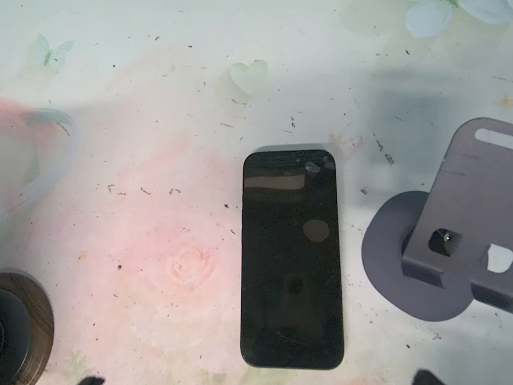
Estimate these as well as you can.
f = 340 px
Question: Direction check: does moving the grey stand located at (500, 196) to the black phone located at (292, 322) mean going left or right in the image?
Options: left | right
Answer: left

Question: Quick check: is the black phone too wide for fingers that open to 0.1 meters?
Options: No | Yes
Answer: No

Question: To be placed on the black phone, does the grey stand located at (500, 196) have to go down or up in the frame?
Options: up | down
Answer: down

